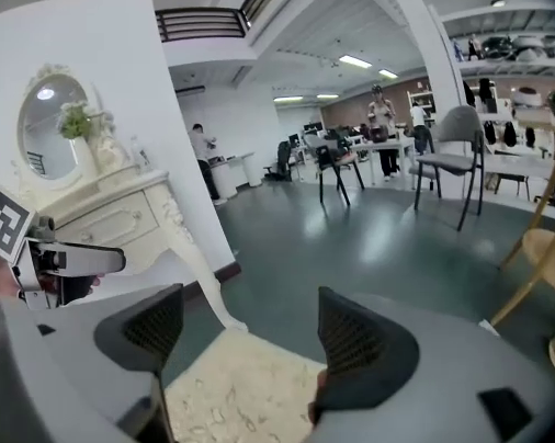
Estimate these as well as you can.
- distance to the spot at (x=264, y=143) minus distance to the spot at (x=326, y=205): 6.8 feet
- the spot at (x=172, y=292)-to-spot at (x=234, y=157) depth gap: 10.3 feet
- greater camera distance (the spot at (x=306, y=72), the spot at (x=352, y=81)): the spot at (x=352, y=81)
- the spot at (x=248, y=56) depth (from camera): 6.6 feet
